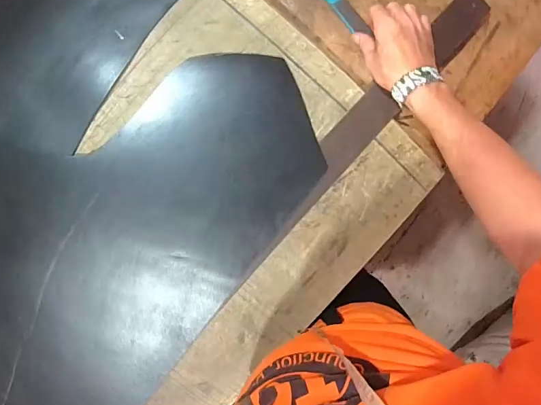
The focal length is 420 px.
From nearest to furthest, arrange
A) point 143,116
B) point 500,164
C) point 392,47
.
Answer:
point 500,164 → point 392,47 → point 143,116

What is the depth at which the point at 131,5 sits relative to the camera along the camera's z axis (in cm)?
47.0

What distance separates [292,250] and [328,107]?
0.18m

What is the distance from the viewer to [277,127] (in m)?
0.50

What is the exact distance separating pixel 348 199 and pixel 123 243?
29.1 centimetres

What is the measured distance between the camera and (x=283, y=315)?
0.53 metres

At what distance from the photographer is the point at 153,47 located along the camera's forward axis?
481 mm

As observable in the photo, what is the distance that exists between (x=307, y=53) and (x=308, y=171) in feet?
0.48

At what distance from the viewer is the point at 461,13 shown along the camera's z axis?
1.636 ft

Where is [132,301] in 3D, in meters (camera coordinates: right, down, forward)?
(-0.182, 0.129, 0.518)

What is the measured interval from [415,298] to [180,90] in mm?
1223

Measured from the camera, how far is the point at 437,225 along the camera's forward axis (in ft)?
4.47

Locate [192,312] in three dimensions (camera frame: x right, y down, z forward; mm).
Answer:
(-102, 141, 521)

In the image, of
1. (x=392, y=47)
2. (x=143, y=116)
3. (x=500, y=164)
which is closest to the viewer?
(x=500, y=164)

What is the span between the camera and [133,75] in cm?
48.3

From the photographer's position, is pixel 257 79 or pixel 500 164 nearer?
pixel 500 164

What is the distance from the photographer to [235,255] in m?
0.52

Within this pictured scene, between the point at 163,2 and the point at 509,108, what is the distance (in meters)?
1.35

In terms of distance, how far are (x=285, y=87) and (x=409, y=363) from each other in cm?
34.4

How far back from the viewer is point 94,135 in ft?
1.61

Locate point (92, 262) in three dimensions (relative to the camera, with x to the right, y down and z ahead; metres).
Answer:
(-0.234, 0.078, 0.509)
